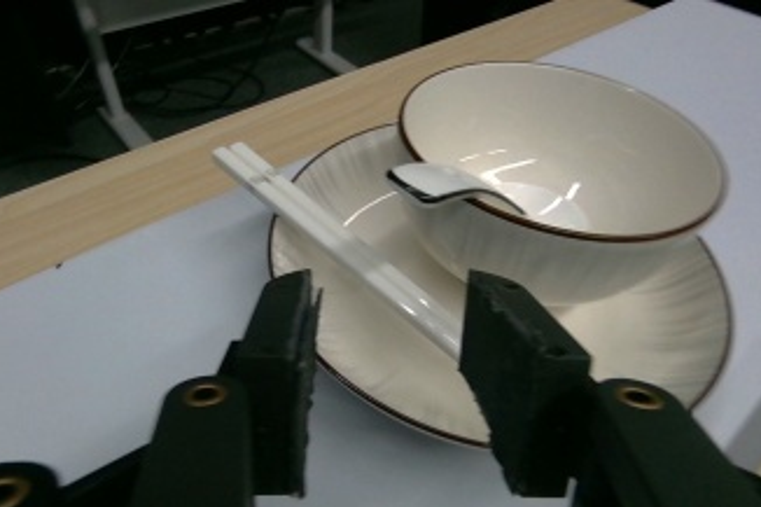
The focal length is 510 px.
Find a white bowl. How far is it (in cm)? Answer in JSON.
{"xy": [608, 169], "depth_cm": 21.8}
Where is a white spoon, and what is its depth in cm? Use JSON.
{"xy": [437, 183], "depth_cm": 13.6}
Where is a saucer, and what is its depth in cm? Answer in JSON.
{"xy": [652, 332], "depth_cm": 20.3}
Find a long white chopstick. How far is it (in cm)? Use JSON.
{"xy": [243, 164], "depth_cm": 22.2}
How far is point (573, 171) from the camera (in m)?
0.227
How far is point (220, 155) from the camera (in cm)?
22.5
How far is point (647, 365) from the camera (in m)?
0.191
